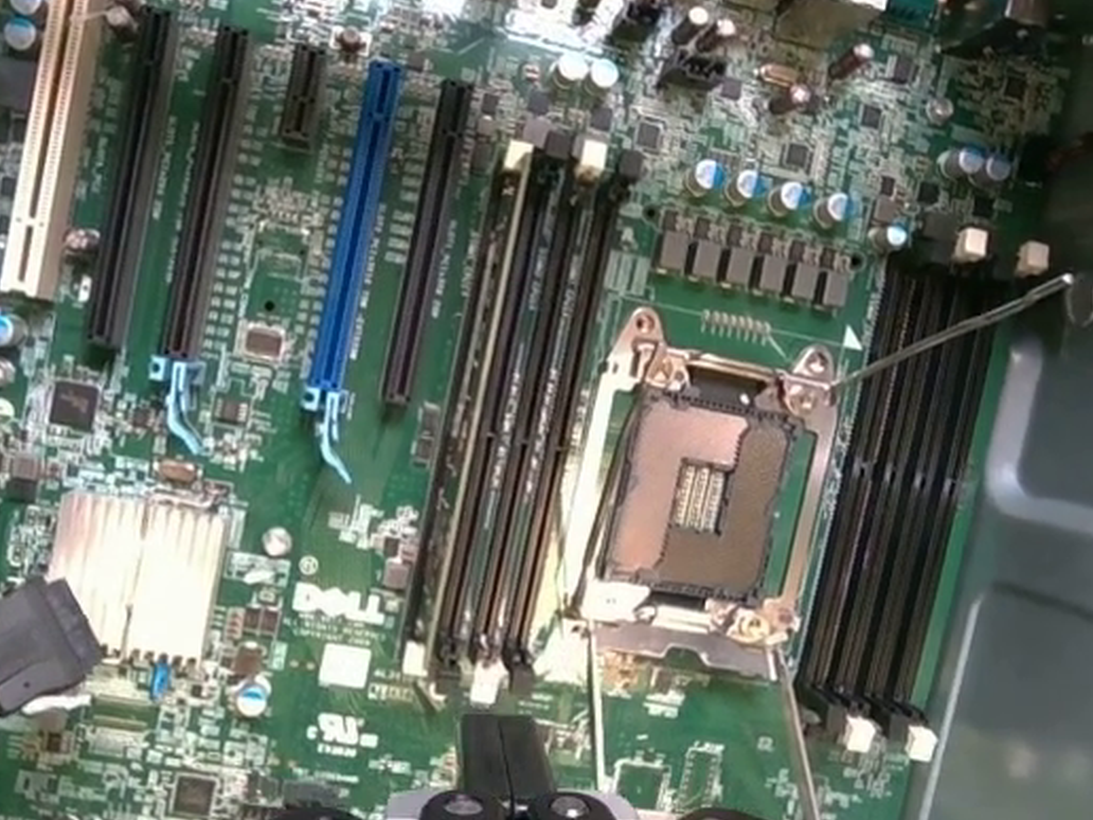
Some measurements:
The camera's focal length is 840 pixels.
Question: If the socket is nudged a bit to the left in the camera view, does the horizontal gap between it and the silver finned block at (x=138, y=571) shrink?
Answer: yes

Question: Would the socket need a longer hook than the black plug to pull it in to the camera?
Answer: yes

Question: After a quarter turn to the right, which edge would the black plug be closer to, the top or bottom?
Answer: top

Question: Using a camera frame where z increases straight out from the lens, is the z value of the socket larger than that of the black plug?
Answer: yes

Question: Should a planner that only sees the right half of the picture be able to grasp the silver finned block at (x=138, y=571)?
Answer: no

Question: Suppose the black plug stays put and the socket gets nudged toward it. Seen from the camera, does the socket slide right or left?
Answer: left

